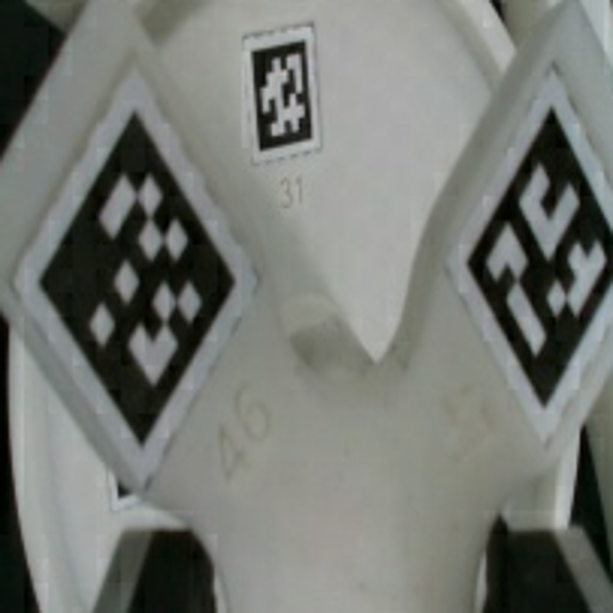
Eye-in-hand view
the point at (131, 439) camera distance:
6.4cm.
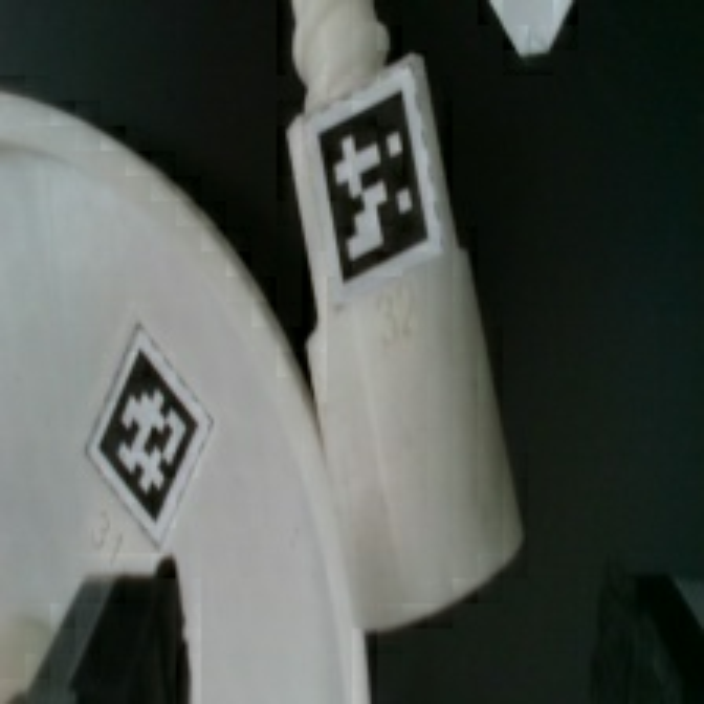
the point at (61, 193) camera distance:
13.5cm.
